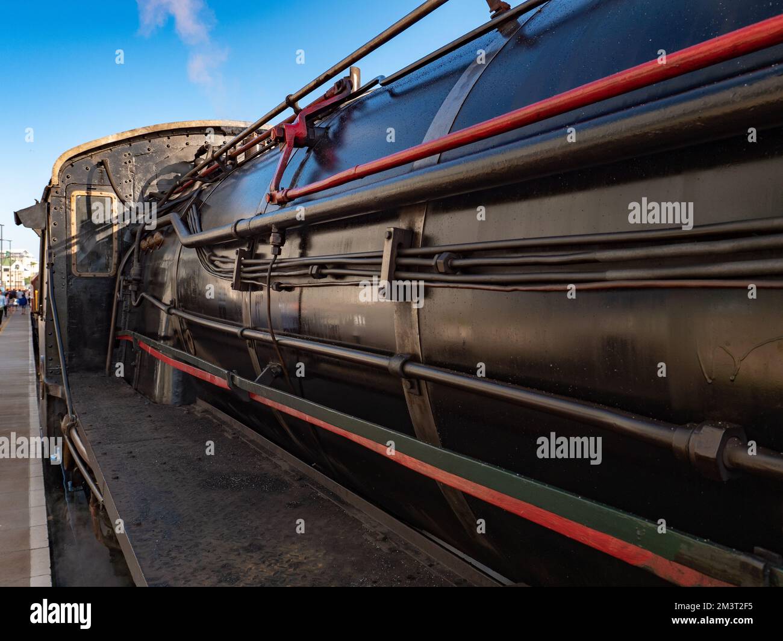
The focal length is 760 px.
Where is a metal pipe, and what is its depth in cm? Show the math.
Location: (457, 379)
Endpoints: (140, 297), (673, 434)
Apparent size = √((673 − 140)² + (434 − 297)²) = 550 px
Real size ≈ 146.8 cm
Depth = focal length × real size ÷ apparent size = 760 × 146.8 ÷ 550 = 202.9 cm
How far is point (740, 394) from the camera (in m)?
1.691
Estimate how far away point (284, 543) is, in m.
2.771
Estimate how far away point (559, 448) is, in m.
2.034
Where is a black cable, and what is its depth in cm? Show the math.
Location: (269, 321)
Endpoints: (273, 253), (294, 393)
Apparent size = √((294 − 273)² + (393 − 253)²) = 142 px
Real size ≈ 57.8 cm
Depth = focal length × real size ÷ apparent size = 760 × 57.8 ÷ 142 = 309.4 cm
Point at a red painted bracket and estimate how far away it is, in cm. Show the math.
Location: (302, 135)
Endpoints: (266, 200), (346, 77)
Apparent size = √((346 − 266)² + (200 − 77)²) = 147 px
Real size ≈ 61.7 cm
Depth = focal length × real size ÷ apparent size = 760 × 61.7 ÷ 147 = 319.0 cm
